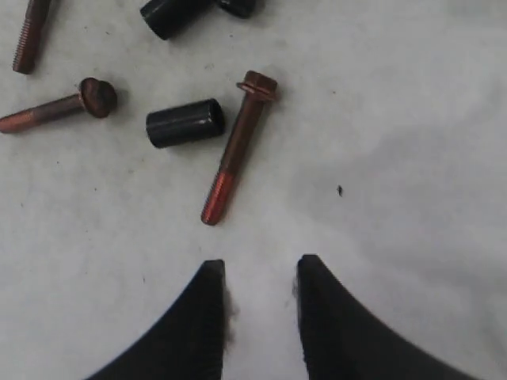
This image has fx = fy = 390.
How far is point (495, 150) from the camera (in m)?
0.160
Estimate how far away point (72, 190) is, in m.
0.208
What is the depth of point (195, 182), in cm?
19.1
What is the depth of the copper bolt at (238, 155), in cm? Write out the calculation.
Real span ~ 7.0 cm
Edge pixels: (221, 218), (261, 74)
Span in the image = sqrt((261 - 221)**2 + (218 - 74)**2) = 149 px
Distance = focal length * real span / span in the image = 390 * 7.0 / 149 = 18.3 cm
